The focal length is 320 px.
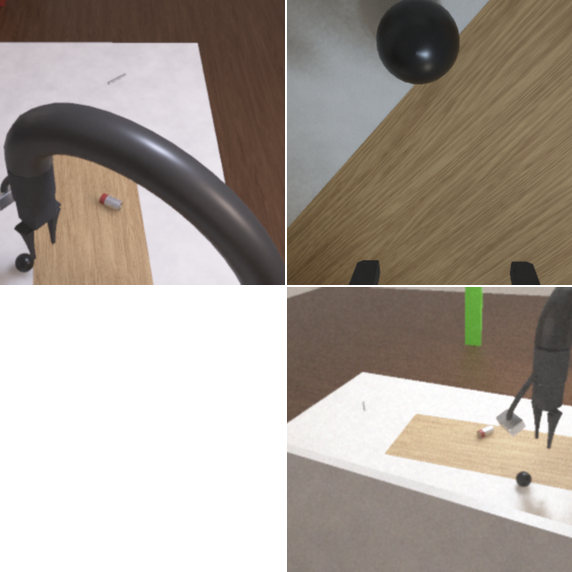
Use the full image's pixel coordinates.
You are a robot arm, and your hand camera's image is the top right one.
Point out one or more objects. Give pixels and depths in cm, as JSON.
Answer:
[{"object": "ball", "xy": [418, 40], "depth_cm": 13.5}]

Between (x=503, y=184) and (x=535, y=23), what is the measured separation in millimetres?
104

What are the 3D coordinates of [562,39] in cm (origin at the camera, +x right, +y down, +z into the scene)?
(7.1, -5.4, 16.7)

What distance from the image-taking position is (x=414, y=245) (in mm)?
250

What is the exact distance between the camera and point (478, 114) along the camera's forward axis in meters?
0.192

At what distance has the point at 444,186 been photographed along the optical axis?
0.722ft

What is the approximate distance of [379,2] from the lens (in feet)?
0.542

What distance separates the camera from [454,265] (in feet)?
0.845

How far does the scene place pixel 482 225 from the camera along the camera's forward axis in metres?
0.235

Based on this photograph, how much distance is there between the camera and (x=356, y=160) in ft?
0.703

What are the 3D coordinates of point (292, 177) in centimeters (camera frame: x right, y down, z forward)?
(-9.3, 2.3, 22.5)

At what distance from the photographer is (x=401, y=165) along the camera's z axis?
0.214 metres
